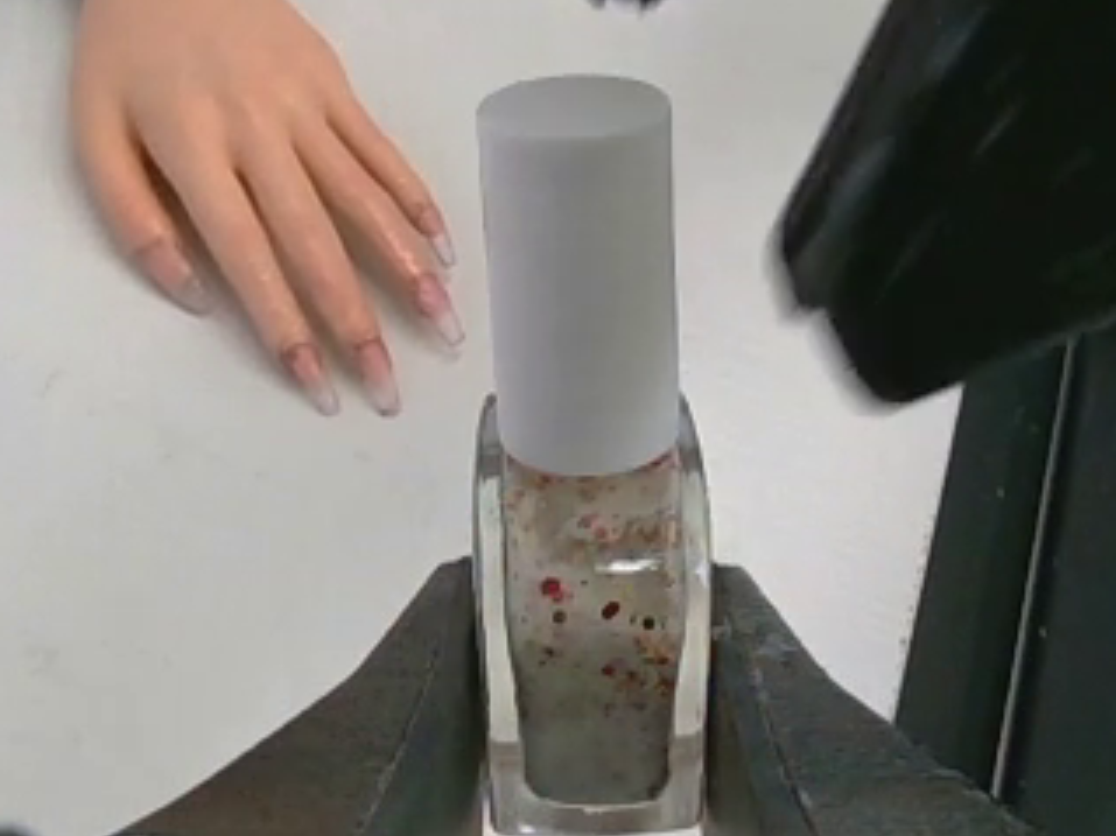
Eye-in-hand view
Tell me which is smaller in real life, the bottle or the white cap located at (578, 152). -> the white cap
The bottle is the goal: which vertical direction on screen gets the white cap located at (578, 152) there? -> down
